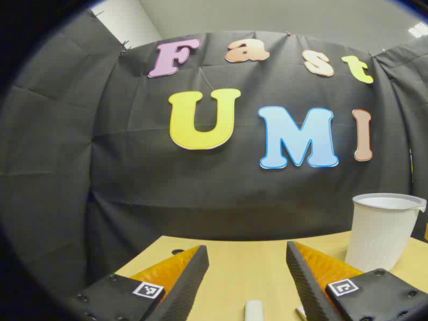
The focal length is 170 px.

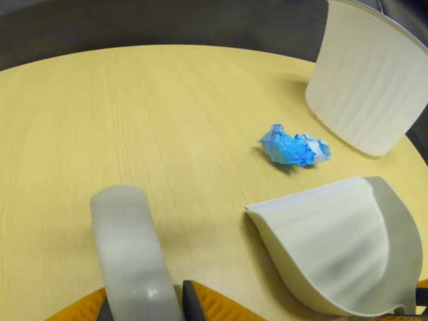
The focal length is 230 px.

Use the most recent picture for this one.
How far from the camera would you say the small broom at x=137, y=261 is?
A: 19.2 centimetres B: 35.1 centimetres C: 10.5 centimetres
C
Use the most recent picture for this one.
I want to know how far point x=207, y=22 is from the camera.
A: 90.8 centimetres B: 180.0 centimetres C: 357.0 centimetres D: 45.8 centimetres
D
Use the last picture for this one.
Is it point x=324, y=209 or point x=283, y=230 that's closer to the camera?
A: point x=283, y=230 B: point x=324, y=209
A
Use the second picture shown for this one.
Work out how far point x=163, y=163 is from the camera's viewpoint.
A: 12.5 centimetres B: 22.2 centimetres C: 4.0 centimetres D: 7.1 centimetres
B
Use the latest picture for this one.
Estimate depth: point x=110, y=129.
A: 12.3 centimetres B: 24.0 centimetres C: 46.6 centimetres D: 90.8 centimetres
B
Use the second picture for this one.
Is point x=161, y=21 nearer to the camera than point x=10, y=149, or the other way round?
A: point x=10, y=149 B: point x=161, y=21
A
